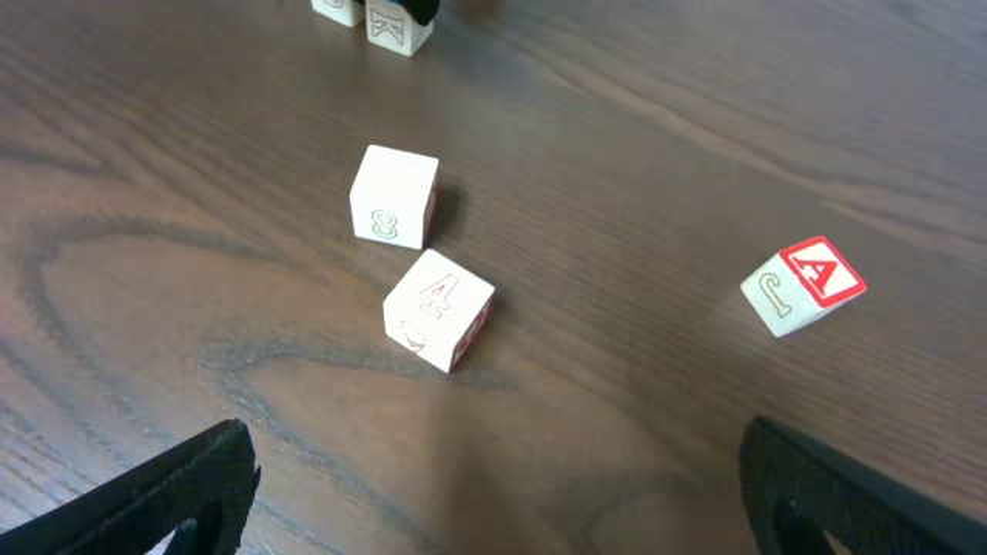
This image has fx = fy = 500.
Forward distance along the tool axis, fingertips to the white block at (437, 306), in cm? Just the number. -> 8.3
Does the white block at (437, 306) lie left or right of the jaws? -> left
